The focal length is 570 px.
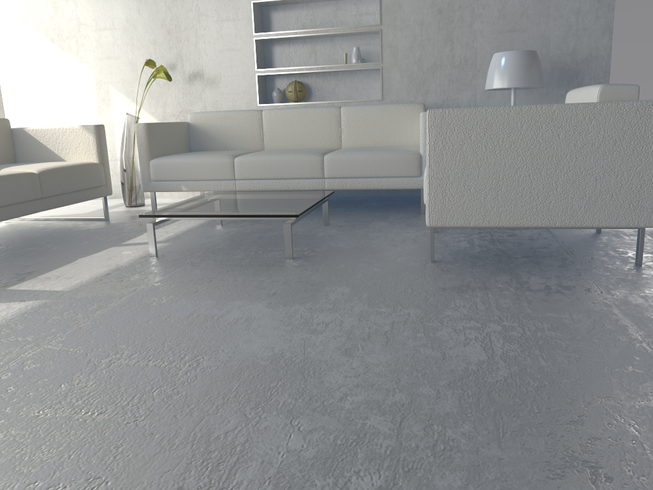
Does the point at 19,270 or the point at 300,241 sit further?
the point at 300,241

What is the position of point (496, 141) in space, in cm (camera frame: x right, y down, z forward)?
(61, -37, 203)

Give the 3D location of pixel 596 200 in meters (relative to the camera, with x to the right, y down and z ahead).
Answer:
(0.96, -0.16, 2.01)

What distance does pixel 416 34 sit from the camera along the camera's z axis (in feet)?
12.8

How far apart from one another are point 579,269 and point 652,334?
0.64 m

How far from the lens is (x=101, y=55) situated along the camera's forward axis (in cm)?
441

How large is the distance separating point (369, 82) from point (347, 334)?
3.09 m

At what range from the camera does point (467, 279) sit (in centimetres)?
201

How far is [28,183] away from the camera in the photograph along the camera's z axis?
2.85m

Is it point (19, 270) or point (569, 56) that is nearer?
point (19, 270)

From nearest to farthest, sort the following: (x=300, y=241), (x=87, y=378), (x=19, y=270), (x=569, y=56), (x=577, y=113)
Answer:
(x=87, y=378) < (x=577, y=113) < (x=19, y=270) < (x=300, y=241) < (x=569, y=56)

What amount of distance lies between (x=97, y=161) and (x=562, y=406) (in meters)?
3.12

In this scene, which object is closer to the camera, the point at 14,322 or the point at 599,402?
the point at 599,402

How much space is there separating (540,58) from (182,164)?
2458mm

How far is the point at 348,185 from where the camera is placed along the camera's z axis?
3387 mm

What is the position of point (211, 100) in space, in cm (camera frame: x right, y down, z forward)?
(-88, -110, 430)

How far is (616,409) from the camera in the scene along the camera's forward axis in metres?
1.10

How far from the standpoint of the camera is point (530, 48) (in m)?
3.77

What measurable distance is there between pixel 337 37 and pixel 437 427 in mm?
3677

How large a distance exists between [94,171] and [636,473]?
3.22 metres

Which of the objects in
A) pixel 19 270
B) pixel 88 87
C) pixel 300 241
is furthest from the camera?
pixel 88 87

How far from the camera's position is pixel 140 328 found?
1.64 metres

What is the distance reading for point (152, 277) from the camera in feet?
7.20
